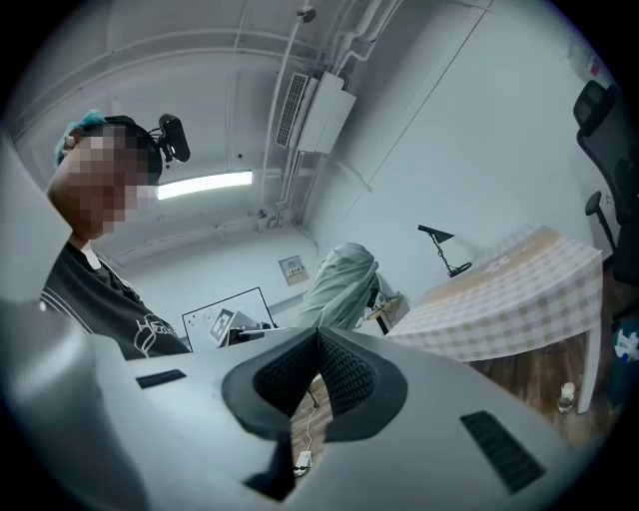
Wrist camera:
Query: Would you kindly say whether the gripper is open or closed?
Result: It looks nearly closed, with the tips touching.
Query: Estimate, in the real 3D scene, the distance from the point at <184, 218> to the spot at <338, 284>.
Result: The segment joining the point at <184, 218> and the spot at <338, 284> has a length of 3.0 m.
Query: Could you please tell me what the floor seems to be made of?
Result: Wood or wood-look planks.
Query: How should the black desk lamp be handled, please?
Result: Gently, holding it by its base.
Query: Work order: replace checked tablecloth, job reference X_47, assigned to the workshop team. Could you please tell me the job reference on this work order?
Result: The job reference is X_47.
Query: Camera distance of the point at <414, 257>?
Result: In camera coordinates, the point at <414, 257> has a depth of 1.5 m.
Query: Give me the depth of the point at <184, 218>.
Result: Seen from the camera, the point at <184, 218> lies at a depth of 2.0 m.
